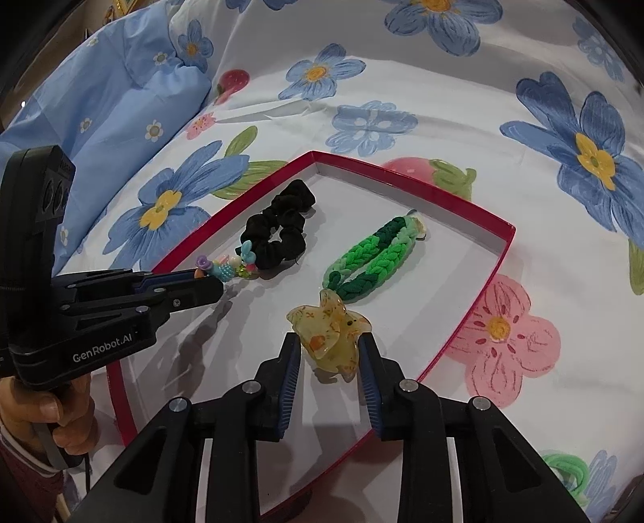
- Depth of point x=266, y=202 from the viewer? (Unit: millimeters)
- 234 millimeters.
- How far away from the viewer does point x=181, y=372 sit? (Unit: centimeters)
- 15.3 centimeters.
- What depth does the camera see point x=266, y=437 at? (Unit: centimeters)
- 6.4 centimeters.
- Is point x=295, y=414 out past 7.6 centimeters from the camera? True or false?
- True.
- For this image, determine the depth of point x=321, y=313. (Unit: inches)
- 5.0 inches.
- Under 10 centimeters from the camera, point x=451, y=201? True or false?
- False.
